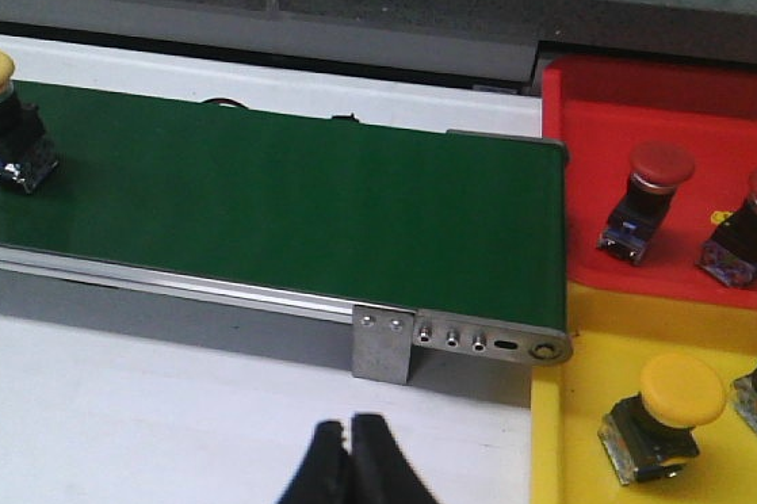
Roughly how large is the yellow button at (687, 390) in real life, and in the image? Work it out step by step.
Actual span ≈ 3.6 cm
Opposite edges: (641, 390), (723, 390)
Span in pixels = 723 - 641 = 82 px
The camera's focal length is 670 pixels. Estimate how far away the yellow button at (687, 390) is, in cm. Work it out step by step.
Depth = focal length * actual span / span in pixels = 670 * 3.6 / 82 = 29.4 cm
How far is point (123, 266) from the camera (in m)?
0.368
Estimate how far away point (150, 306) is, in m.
0.439
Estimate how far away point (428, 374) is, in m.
0.404
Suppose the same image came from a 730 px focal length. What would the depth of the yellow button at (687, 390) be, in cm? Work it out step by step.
Depth = focal length * actual span / span in pixels = 730 * 3.6 / 82 = 32.0 cm
